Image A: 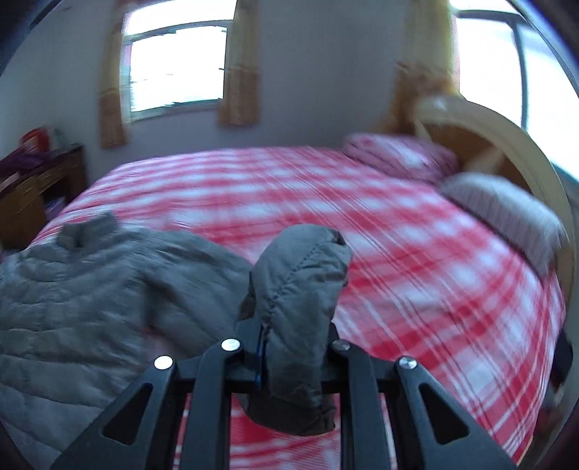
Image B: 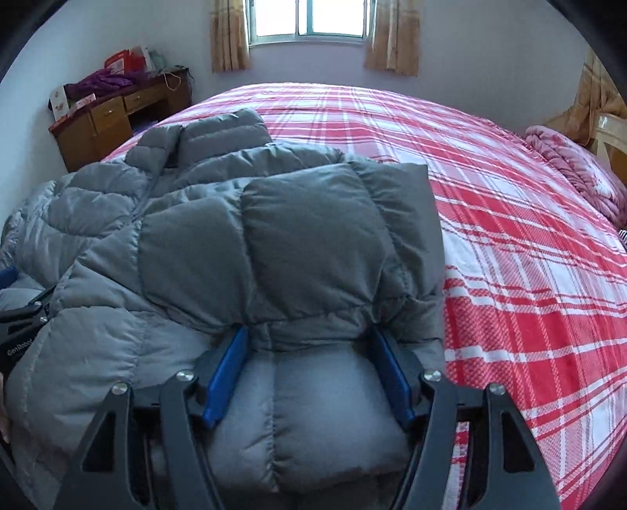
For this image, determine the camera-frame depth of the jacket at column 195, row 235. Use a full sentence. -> Measured from the camera, the jacket at column 195, row 235 is 118 mm away.
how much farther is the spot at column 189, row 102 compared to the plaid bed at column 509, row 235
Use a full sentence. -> Compared with the plaid bed at column 509, row 235, the spot at column 189, row 102 is farther from the lens by 1435 mm.
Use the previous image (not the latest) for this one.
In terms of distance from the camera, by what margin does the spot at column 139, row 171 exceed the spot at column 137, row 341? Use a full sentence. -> From the camera, the spot at column 139, row 171 is more distant than the spot at column 137, row 341 by 709 mm.
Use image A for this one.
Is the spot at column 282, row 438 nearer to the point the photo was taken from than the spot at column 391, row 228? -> yes
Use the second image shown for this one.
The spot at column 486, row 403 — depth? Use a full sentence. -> The estimated depth of the spot at column 486, row 403 from the camera is 54 mm.
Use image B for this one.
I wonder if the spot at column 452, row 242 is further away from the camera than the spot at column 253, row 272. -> yes
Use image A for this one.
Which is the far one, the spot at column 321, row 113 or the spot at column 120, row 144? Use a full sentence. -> Between the spot at column 321, row 113 and the spot at column 120, row 144, the object deeper in the scene is the spot at column 321, row 113.
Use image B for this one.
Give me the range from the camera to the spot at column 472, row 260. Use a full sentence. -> Measured from the camera, the spot at column 472, row 260 is 154 mm away.
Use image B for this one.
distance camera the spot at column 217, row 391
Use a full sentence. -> The camera is separated from the spot at column 217, row 391 by 71 mm.
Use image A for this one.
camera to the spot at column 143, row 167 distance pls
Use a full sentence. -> The camera sees the spot at column 143, row 167 at a depth of 977 mm.
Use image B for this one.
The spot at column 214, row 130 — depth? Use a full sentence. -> Relative to the camera, the spot at column 214, row 130 sits at a depth of 224 mm.
